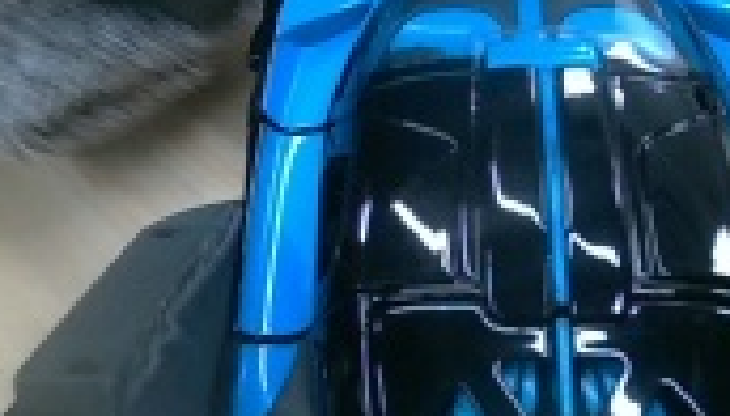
**Question:** Guess how far the cloth @ [19, 61] is from the lens. (Unit: inches)
**Answer:** 7 in

**Question:** Depth to the car @ [553, 252], please. (Unit: inches)
**Answer:** 3 in

**Question:** Estimate, in the real 3D scene, the distance from the cloth @ [19, 61] to the spot at pixel [70, 375]. (Unit: inches)
**Answer:** 5 in

**Question:** Between the spot at pixel [350, 409] and the spot at pixel [61, 31], which is nearer the lens?
**Answer:** The spot at pixel [350, 409]

**Question:** How far off is the spot at pixel [282, 333] from whoever took this picture (inches)?
**Answer:** 3 in

**Question:** depth of the spot at pixel [452, 303]
(Unit: inches)
**Answer:** 3 in

**Question:** distance camera the spot at pixel [269, 367]
(Unit: inches)
**Answer:** 3 in

**Question:** How far is the spot at pixel [532, 36] from where the picture was taken (inches)?
**Answer:** 3 in

